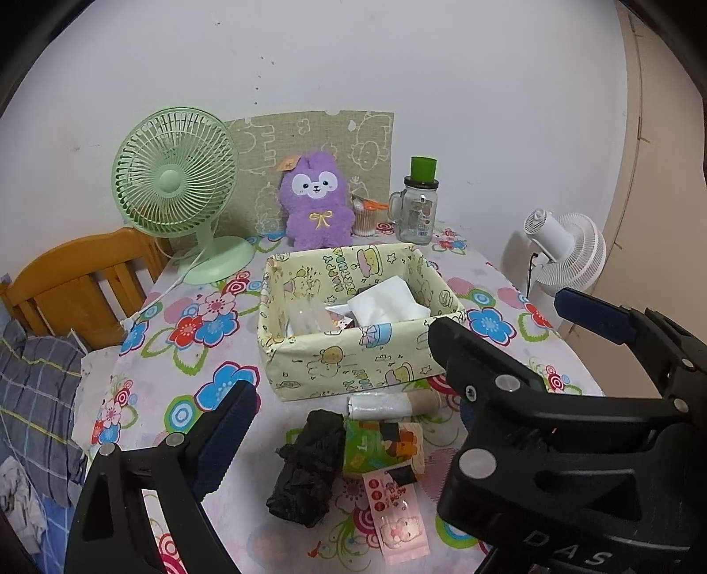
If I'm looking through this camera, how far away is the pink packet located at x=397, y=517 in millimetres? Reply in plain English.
Relative to the camera, the pink packet located at x=397, y=517 sits at a depth of 171mm.

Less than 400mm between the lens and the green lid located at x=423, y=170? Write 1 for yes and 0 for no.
0

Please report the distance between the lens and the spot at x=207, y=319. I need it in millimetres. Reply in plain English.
The scene depth at the spot at x=207, y=319 is 378mm.

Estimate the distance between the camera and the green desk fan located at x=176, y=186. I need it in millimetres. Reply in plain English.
From the lens, the green desk fan located at x=176, y=186 is about 299mm away.

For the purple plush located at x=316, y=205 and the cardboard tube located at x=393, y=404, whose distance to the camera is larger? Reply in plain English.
Comparing the cardboard tube located at x=393, y=404 and the purple plush located at x=316, y=205, the more distant object is the purple plush.

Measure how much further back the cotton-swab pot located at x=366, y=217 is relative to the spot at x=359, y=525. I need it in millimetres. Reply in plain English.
Behind the spot at x=359, y=525, at a greater camera distance, sits the cotton-swab pot located at x=366, y=217, by 388mm.

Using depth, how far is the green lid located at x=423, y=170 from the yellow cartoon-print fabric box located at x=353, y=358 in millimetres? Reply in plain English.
The segment joining the green lid located at x=423, y=170 and the yellow cartoon-print fabric box located at x=353, y=358 has a length of 417mm.

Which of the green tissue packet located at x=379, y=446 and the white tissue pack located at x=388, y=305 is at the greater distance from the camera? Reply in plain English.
From the camera's viewpoint, the farther of the green tissue packet located at x=379, y=446 and the white tissue pack located at x=388, y=305 is the white tissue pack.

